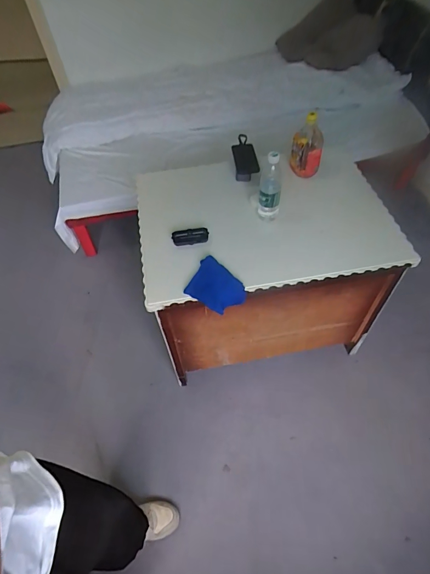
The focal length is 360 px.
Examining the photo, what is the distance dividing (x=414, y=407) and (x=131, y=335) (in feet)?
3.781

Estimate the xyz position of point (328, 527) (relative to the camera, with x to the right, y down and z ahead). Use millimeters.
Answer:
(366, 778, 1158)

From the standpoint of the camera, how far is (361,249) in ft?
3.382

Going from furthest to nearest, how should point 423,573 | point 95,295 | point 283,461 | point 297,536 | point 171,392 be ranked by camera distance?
point 95,295, point 171,392, point 283,461, point 297,536, point 423,573

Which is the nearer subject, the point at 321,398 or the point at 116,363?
the point at 321,398

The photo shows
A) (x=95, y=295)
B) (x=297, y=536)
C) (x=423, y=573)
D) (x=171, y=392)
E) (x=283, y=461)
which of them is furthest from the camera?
(x=95, y=295)

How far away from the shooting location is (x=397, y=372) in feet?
4.688

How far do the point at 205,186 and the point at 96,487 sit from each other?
0.904 meters

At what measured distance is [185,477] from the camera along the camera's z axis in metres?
1.313

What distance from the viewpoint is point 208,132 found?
174.4 centimetres

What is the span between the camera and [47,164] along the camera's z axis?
178.5cm

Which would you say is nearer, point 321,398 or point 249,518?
point 249,518

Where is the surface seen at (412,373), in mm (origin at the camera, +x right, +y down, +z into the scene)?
(785, 345, 1421)

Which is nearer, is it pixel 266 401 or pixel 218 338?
pixel 218 338

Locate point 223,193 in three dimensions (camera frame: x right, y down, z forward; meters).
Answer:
(0.028, -0.311, 1.189)

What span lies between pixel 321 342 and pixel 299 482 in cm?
49.4

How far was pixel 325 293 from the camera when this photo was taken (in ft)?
3.497

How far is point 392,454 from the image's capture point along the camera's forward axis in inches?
49.18

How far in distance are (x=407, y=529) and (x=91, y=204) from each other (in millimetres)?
1639

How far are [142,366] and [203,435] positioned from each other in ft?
1.220

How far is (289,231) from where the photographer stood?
110.9 centimetres

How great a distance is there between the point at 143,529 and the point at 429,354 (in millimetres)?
1249

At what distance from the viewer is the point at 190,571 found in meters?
1.140
